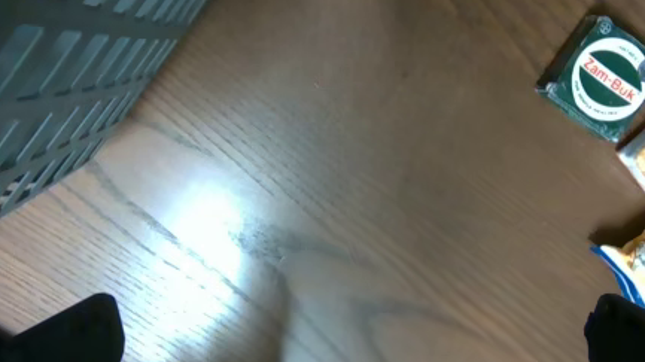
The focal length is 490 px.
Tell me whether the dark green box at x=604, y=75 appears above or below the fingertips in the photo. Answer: above
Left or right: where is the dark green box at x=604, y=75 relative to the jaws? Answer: right
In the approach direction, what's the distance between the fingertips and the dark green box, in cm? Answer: 24.7 cm
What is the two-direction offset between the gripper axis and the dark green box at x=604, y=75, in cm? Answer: right 17.2 cm / down 2.4 cm
